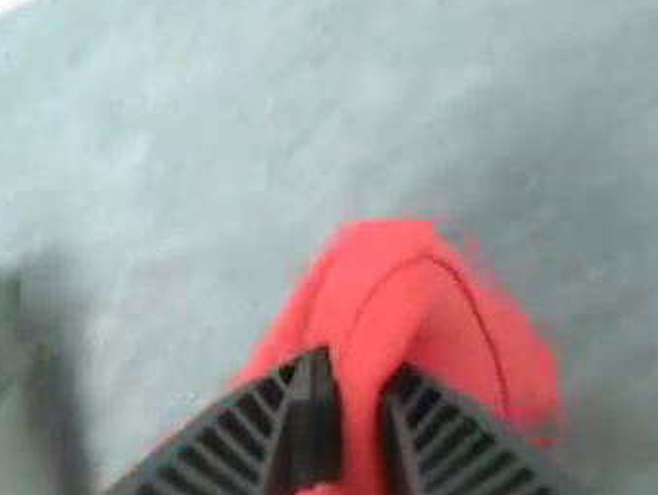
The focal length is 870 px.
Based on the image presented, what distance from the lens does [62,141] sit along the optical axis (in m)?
0.426

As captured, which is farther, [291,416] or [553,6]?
[553,6]

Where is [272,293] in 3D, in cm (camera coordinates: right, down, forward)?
(-2.4, 2.0, 37.5)

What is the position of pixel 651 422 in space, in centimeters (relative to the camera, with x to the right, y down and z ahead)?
(12.1, 6.6, 32.0)

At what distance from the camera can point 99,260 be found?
40.2 centimetres

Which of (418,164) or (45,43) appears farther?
(45,43)

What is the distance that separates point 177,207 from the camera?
0.400 metres

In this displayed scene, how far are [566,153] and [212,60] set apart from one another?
17.4 cm

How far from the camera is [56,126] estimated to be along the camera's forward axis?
430 millimetres

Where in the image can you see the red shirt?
(430, 318)

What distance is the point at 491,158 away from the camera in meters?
0.367

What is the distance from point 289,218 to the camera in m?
0.384

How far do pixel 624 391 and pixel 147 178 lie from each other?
0.754ft

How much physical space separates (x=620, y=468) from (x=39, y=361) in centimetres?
23.1

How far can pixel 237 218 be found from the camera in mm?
390

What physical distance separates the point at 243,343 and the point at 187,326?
0.027m

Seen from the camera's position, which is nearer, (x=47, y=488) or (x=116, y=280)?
(x=47, y=488)

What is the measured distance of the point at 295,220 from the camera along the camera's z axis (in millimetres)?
383
